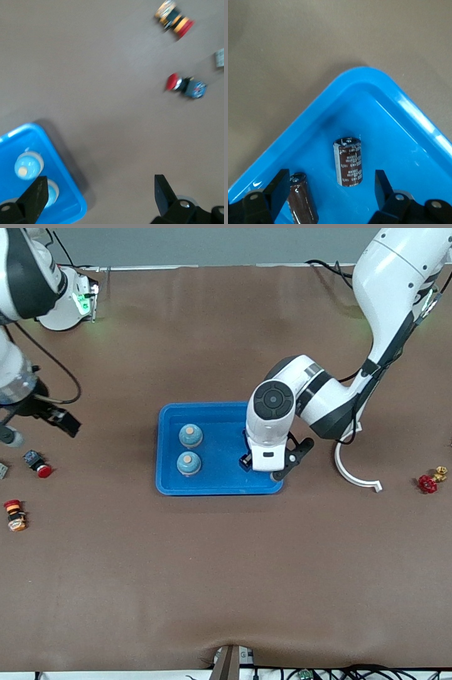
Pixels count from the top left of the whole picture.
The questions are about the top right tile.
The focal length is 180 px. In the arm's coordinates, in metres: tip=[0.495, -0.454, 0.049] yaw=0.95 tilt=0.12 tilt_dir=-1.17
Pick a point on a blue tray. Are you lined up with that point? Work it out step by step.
Blue tray: at (411, 116)
Where the gripper would land: (335, 168)
Offset right in the picture ≈ 0.074 m
Offset up in the picture ≈ 0.057 m
Picture right, in the arm's axes = (cos(yaw), sin(yaw)) = (cos(0.95), sin(0.95)) = (0.582, 0.813)
Picture up, in the arm's axes = (-sin(yaw), cos(yaw)) = (-0.813, 0.582)
Move = offset right × picture right + offset up × picture up = 0.074 × (0.582, 0.813) + 0.057 × (-0.813, 0.582) = (-0.003, 0.093) m
New position = tip + move = (0.495, -0.454) + (-0.003, 0.093) = (0.492, -0.361) m
Distance to move = √((-0.003)² + 0.093²) = 0.093 m
Lined up (within 0.02 m)? 0.093 ≥ 0.02, so no
